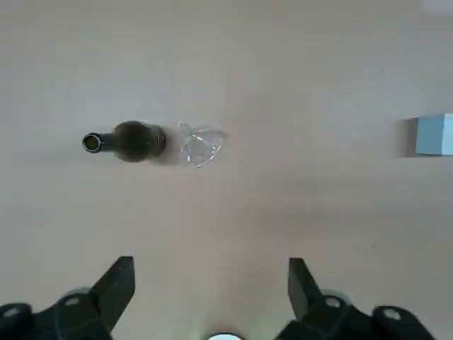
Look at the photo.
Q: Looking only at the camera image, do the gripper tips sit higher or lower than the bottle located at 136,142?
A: Lower
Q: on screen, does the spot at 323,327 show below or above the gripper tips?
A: Below
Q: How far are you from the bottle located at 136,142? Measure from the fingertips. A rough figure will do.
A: Approx. 42 cm
